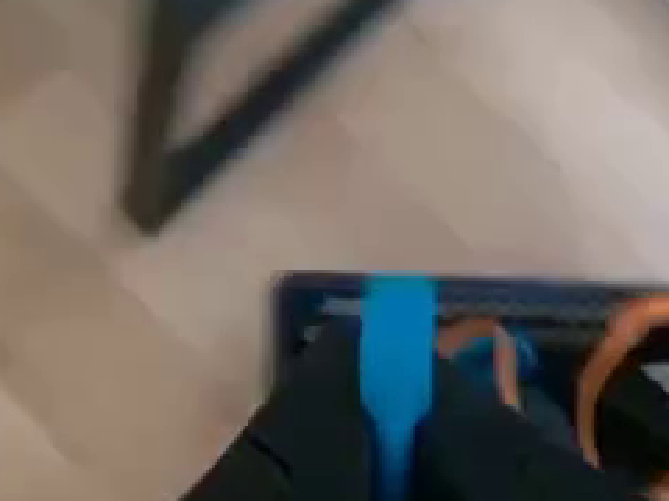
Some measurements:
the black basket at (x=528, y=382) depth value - 27 centimeters
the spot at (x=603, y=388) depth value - 29 centimeters
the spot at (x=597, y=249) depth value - 34 centimeters
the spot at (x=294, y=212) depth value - 31 centimeters
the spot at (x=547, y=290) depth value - 27 centimeters
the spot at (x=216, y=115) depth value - 31 centimeters
